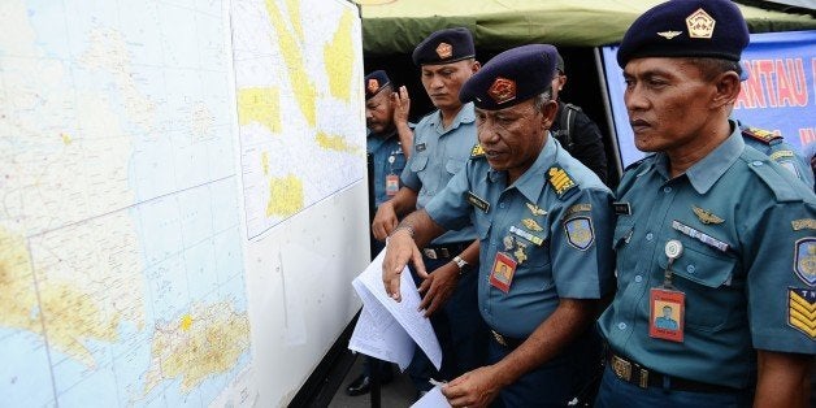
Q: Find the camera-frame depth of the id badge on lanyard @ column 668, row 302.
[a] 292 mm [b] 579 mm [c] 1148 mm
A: c
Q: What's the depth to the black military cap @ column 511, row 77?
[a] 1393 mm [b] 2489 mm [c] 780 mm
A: a
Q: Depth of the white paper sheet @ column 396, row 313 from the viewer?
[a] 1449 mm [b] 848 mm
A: a
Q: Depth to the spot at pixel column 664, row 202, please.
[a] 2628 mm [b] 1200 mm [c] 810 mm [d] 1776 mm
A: b
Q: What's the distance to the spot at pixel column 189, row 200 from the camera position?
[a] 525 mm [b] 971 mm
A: b
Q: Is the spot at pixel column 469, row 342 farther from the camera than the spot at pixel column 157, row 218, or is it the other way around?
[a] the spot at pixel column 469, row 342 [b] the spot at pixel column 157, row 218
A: a
